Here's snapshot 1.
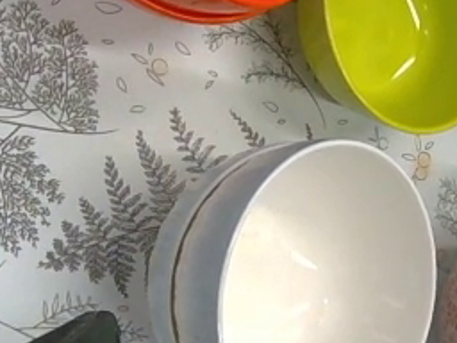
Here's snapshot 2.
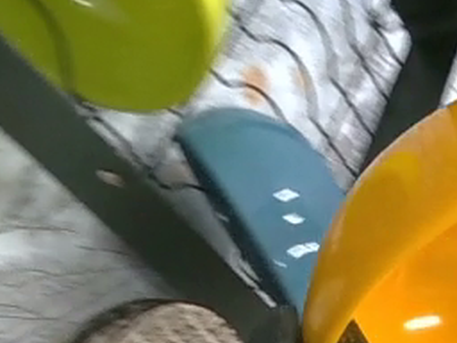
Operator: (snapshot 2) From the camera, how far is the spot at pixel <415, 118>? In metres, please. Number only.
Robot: 0.45
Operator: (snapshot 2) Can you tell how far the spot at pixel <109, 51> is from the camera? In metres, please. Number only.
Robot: 0.30
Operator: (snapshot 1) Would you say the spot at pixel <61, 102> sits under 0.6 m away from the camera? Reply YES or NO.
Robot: YES.
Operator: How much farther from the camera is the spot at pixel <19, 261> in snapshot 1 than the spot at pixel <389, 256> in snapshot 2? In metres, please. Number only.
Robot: 0.19
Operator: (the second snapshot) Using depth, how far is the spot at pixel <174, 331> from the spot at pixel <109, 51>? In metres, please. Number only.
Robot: 0.12
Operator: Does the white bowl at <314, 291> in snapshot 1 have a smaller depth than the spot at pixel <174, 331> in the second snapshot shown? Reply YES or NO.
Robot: NO.
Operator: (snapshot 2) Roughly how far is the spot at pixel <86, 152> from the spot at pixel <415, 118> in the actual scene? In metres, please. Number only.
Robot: 0.26
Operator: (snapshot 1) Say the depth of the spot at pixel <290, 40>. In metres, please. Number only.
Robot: 0.35
